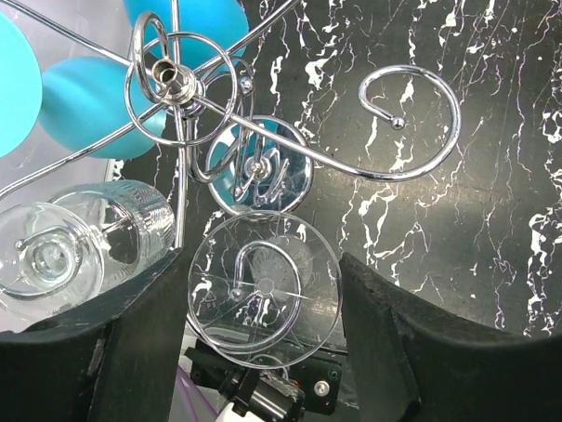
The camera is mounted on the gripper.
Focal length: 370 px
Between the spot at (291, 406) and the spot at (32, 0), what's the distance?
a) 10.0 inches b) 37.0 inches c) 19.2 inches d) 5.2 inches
c
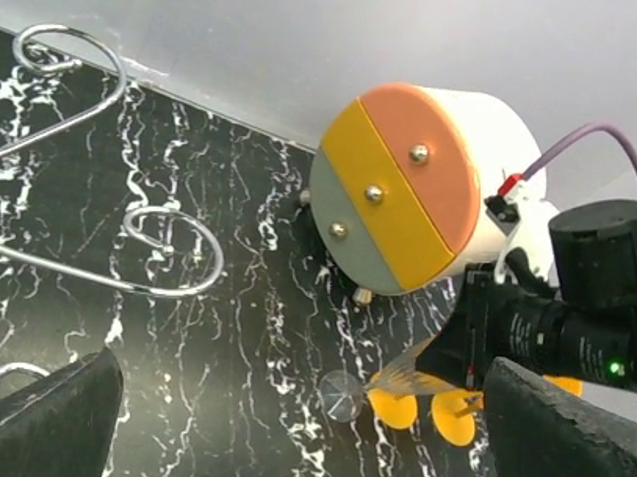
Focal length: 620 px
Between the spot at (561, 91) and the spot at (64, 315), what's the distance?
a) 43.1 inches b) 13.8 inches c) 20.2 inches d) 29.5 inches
d
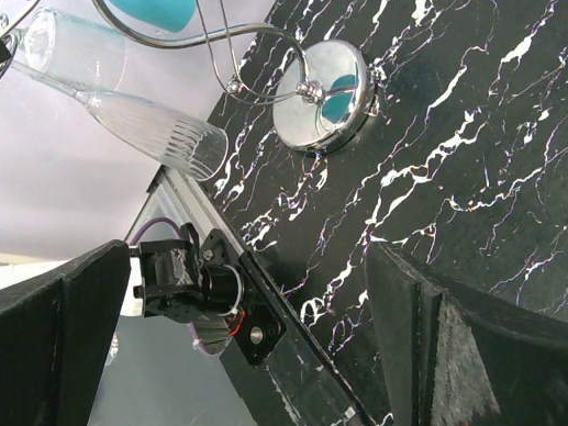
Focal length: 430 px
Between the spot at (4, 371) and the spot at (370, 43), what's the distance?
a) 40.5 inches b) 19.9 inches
b
